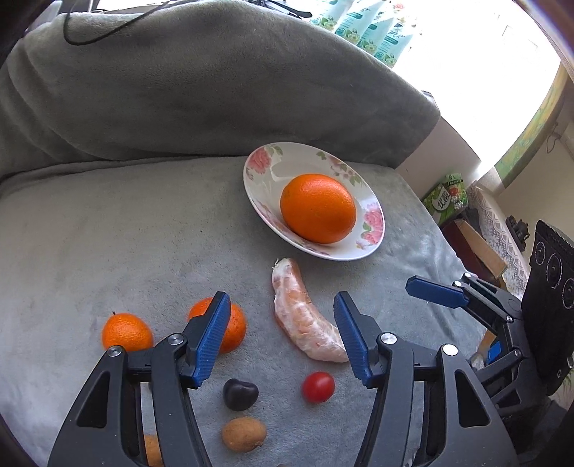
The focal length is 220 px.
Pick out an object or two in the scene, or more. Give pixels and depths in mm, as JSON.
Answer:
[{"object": "blanket-covered hump", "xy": [201, 93], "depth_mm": 172}, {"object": "large orange", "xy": [318, 207], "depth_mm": 187}, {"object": "floral plate", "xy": [373, 215], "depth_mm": 261}, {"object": "peeled pomelo segment", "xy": [305, 316], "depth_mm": 158}]

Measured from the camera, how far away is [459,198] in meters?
0.570

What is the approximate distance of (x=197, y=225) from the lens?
0.196 m

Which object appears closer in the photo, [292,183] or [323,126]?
[292,183]

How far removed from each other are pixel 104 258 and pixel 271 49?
0.806 feet

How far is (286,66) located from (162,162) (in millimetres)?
177

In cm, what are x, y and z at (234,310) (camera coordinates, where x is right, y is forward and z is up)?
(-3.2, 14.2, -4.8)

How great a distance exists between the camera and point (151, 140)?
0.196m

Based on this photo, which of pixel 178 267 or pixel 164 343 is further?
pixel 178 267

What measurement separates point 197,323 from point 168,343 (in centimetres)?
1.8

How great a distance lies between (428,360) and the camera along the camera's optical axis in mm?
61

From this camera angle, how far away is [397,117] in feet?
0.997

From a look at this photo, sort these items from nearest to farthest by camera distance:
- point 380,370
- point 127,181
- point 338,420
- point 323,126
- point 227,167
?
point 380,370
point 338,420
point 127,181
point 227,167
point 323,126

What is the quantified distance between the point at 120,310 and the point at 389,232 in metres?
0.336

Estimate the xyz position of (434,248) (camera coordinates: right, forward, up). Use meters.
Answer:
(0.264, 0.319, -0.017)

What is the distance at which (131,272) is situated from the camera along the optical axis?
0.486ft

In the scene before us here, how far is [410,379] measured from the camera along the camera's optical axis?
0.169 feet

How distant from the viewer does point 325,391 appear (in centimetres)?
12.9
